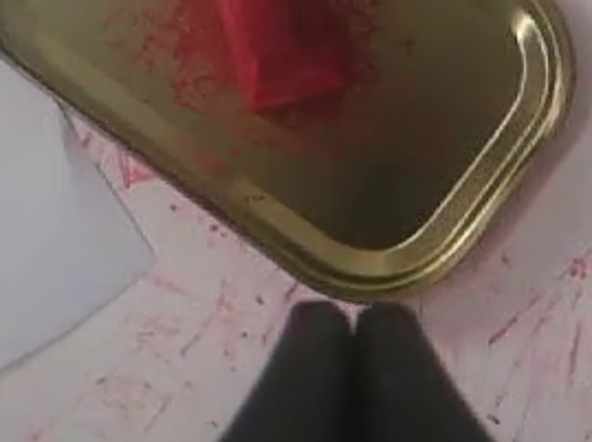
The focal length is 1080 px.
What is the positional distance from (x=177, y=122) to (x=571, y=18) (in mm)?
94

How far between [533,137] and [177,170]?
0.082 metres

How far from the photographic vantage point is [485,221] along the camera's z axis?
24.4 centimetres

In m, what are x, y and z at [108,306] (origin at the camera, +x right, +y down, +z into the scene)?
(-0.043, 0.020, 0.255)

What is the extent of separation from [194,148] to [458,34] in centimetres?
6.6

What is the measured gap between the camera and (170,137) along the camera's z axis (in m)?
0.250

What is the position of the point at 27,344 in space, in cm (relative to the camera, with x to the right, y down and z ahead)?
(-6.2, 2.8, 25.6)

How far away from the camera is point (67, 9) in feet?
0.823

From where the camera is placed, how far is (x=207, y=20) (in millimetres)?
249

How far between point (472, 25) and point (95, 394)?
4.78 inches

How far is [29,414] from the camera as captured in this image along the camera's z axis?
0.846 feet

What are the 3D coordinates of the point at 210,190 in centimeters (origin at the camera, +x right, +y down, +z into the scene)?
(-2.0, -0.7, 24.9)

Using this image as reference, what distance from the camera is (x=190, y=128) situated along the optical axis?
9.84 inches

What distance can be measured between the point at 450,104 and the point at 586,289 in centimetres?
5.2

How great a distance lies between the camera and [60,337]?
256 mm

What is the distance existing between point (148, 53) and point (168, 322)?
0.062m

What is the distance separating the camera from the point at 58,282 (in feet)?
0.837

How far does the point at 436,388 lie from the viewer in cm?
10.1
